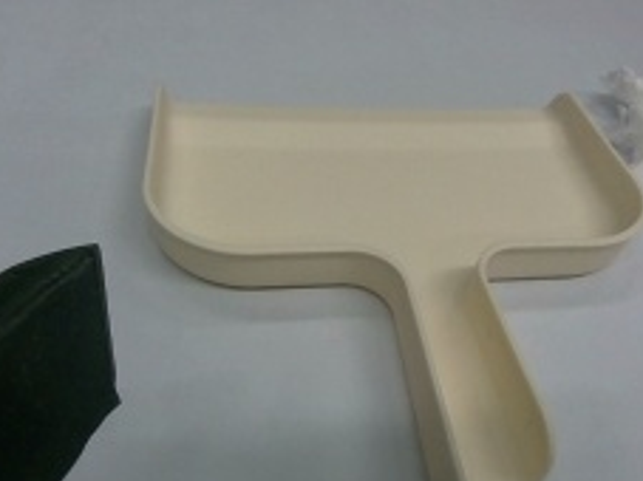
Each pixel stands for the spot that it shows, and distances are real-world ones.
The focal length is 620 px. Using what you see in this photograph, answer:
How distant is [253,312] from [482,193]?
0.334ft

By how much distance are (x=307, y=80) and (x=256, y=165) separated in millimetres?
70

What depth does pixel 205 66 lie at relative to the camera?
28.7 cm

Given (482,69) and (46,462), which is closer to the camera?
(46,462)

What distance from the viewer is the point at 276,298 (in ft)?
0.632

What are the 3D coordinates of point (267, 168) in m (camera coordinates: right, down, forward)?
(-0.020, -0.027, 0.234)

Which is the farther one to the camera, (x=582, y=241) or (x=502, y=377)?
(x=582, y=241)

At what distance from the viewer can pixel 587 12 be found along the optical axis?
0.371 m

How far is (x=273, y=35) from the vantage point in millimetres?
313

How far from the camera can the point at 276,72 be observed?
288 mm

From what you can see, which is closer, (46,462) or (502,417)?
(46,462)

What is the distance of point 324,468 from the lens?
0.508ft

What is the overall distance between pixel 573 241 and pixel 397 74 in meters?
0.135

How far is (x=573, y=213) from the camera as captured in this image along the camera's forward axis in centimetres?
22.9

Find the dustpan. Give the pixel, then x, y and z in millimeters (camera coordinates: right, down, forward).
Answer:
(392, 196), at (27, -16, 228)

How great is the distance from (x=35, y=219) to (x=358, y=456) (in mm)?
132

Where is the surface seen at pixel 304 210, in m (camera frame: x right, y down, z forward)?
(-0.006, -0.011, 0.219)

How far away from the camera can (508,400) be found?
16.4cm
